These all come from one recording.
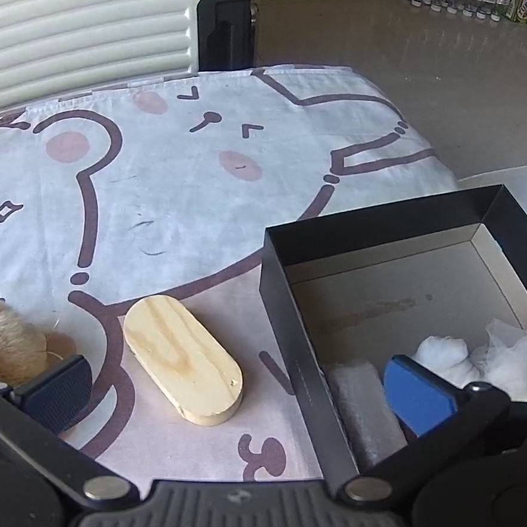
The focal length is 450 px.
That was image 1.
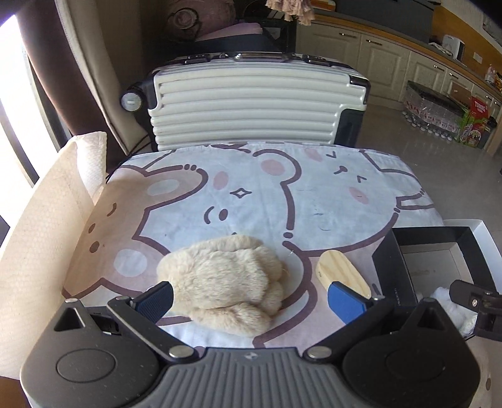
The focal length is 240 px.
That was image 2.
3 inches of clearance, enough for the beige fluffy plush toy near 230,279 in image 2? No.
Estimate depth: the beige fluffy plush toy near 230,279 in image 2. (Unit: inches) 9.3 inches.
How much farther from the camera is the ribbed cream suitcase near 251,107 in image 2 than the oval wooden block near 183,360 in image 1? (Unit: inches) 6.8 inches.
